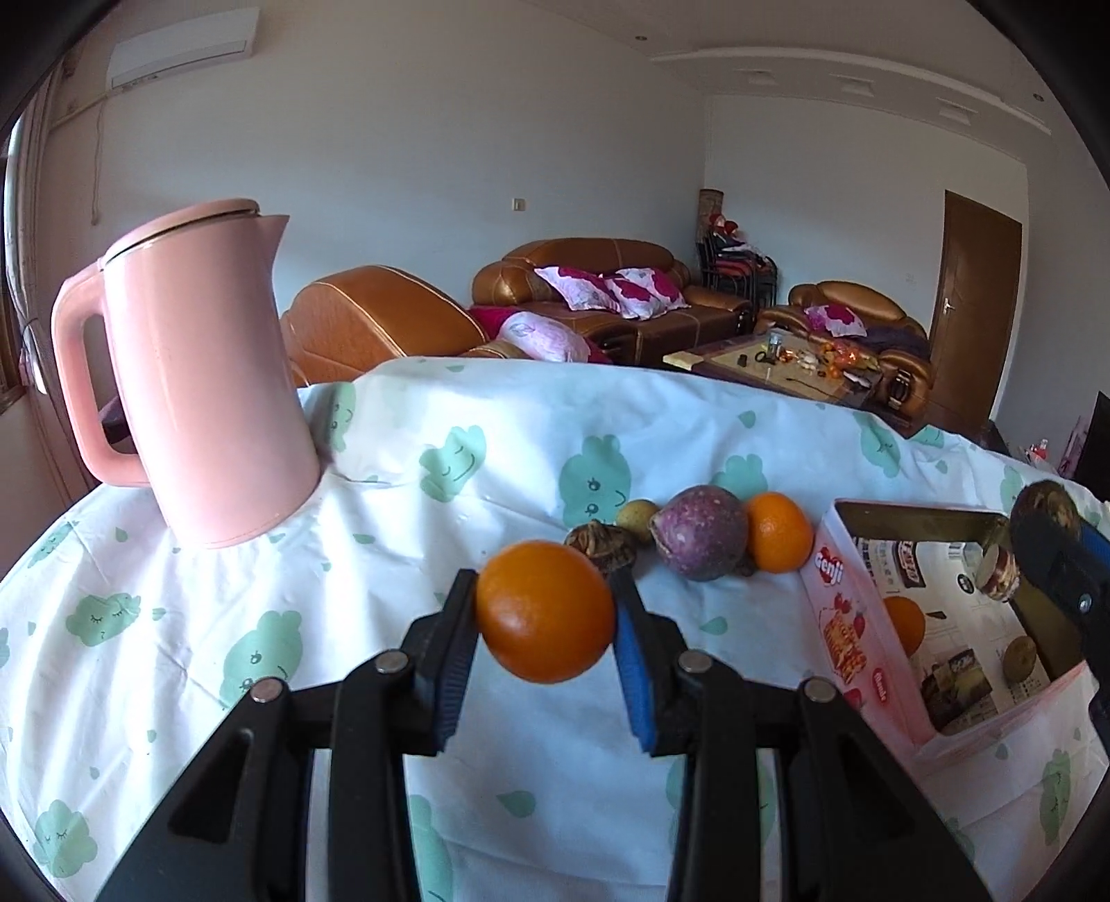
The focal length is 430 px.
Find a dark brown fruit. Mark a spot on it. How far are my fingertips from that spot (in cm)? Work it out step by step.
Where the fingertips would meet: at (541, 585), depth ≈ 13.1 cm
Dark brown fruit: at (601, 545), depth ≈ 20.8 cm
Forward = object depth − fingertip depth = 20.8 − 13.1 = 7.7 cm
Right of the fingertips ≈ 2.9 cm
Down from the fingertips ≈ 0.1 cm
Straight-line distance = √(forward² + right² + down²) = √(7.7² + 2.9² + 0.1²) = 8.2 cm
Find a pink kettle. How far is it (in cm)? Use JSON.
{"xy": [200, 375], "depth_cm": 18.5}
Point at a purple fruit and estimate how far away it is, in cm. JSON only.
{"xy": [701, 531], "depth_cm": 18.8}
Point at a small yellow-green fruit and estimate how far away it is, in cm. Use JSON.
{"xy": [637, 515], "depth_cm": 23.0}
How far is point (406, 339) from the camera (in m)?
1.006
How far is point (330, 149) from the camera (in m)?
1.486
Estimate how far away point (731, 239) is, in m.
3.319
